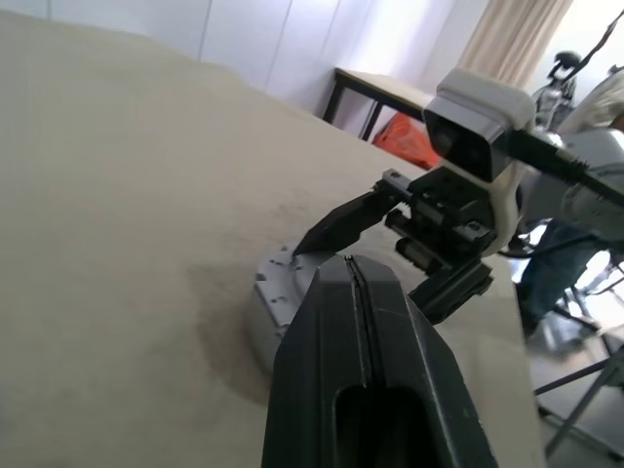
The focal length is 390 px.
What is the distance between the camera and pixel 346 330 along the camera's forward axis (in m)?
0.065

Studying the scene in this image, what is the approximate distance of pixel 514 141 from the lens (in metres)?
0.181

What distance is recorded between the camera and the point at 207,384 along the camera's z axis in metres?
0.171

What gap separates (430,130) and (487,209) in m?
0.057

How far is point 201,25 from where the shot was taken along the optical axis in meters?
0.884

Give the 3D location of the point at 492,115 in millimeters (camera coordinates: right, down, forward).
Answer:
(85, -57, 177)

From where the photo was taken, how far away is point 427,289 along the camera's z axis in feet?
0.643

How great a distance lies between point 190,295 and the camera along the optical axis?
0.213 meters

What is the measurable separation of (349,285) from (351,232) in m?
0.164

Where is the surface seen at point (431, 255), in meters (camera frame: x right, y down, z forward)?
(0.071, 0.012, 0.228)

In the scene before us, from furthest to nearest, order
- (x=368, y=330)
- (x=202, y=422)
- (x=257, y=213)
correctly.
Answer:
(x=257, y=213), (x=202, y=422), (x=368, y=330)

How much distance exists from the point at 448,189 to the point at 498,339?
14.0cm

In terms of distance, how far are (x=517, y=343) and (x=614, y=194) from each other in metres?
0.164

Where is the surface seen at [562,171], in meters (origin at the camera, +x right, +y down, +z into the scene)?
(0.117, -0.031, 0.177)

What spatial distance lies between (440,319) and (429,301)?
1.7cm

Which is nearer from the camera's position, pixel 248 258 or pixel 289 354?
pixel 289 354

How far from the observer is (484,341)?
27.7cm

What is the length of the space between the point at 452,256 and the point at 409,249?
29 millimetres

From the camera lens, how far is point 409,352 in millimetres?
62

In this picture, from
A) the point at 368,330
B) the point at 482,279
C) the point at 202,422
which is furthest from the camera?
the point at 482,279

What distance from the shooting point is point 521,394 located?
0.242m

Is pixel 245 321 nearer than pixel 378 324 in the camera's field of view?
No

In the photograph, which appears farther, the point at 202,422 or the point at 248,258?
the point at 248,258
